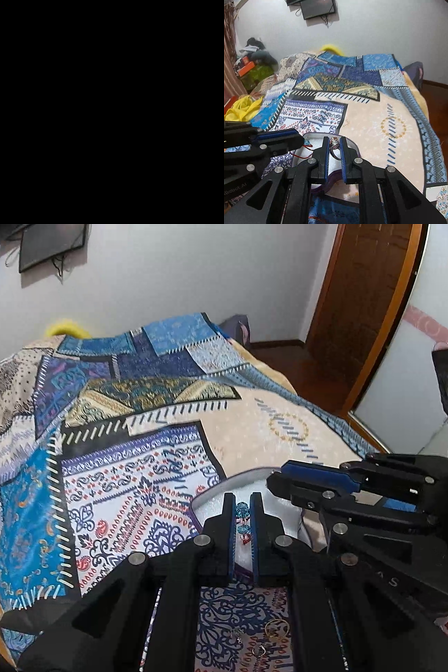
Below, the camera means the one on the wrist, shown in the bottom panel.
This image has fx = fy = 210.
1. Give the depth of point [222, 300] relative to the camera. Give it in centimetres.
122.7 cm
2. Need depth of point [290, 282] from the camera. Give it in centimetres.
130.4 cm
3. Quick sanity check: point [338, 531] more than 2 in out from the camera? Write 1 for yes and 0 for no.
1
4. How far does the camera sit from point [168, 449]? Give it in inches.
8.5 in
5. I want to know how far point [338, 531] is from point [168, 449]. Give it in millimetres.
179 mm
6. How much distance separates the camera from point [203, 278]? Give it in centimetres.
102.9 cm
